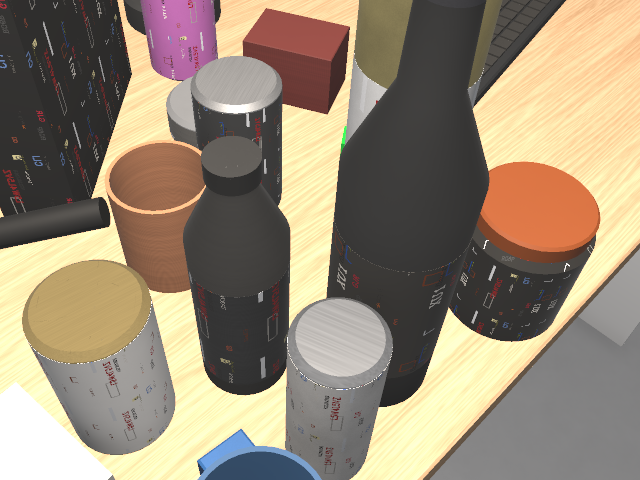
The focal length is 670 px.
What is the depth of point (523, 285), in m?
0.438
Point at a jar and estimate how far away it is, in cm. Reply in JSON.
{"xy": [525, 251], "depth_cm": 41.9}
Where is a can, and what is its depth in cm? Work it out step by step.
Location: (335, 384)
Edges: (286, 387), (382, 389)
Size in pixels = sqrt((382 - 286)^2 + (389 - 387)^2) = 96 px
Real size: about 5.0 cm
Distance = focal length * real size / size in pixels = 670 * 5.0 / 96 = 34.9 cm
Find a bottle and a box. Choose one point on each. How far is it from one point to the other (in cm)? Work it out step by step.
Bottle: pixel (239, 270), depth: about 35.4 cm
Box: pixel (301, 56), depth: about 61.3 cm
Difference across the image: about 18.5 cm
Depth difference = 61.3 - 35.4 = 25.9 cm
Straight-line distance = sqrt(difference across the image^2 + depth difference^2) = sqrt(18.5^2 + 25.9^2) = 31.8 cm
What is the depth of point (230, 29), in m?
0.741
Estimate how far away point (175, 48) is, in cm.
64.1
